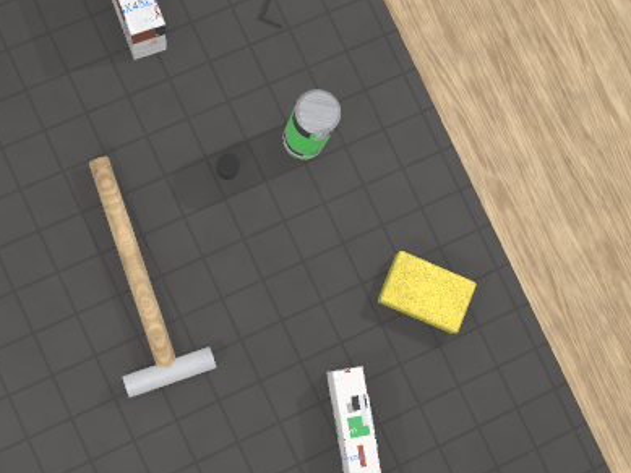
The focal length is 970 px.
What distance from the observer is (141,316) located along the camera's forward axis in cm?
116.0

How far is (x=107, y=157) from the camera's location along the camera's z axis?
1186 mm

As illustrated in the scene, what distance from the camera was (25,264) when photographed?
1168 millimetres

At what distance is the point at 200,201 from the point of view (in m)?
1.212

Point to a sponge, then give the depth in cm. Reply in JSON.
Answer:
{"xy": [425, 292], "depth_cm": 120.6}

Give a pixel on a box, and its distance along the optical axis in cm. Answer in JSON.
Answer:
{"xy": [359, 449], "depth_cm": 114.9}

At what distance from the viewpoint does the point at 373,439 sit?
115.3 cm

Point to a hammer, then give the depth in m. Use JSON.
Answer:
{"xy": [143, 295], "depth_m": 1.159}

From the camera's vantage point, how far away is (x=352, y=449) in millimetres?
1148
